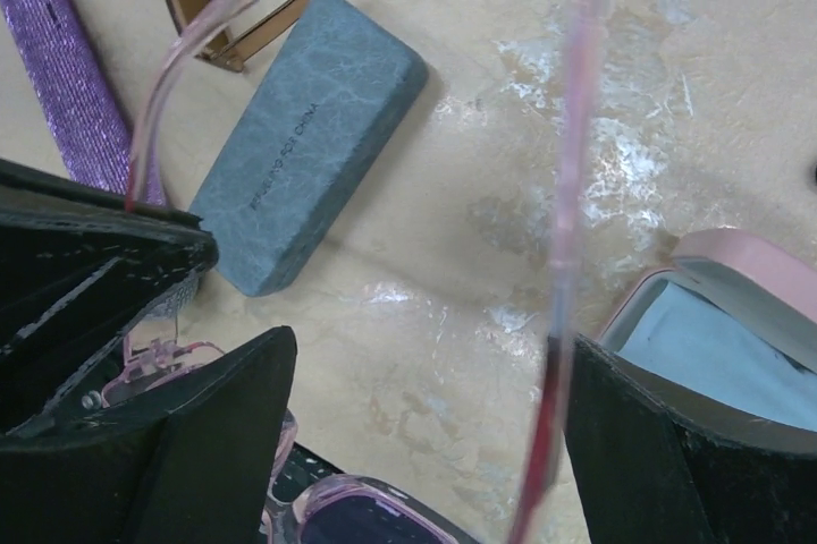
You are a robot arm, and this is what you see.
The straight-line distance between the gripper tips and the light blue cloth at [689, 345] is 15.9 centimetres.
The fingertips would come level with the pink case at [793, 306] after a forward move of 2.0 centimetres.
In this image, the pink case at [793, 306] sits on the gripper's right.
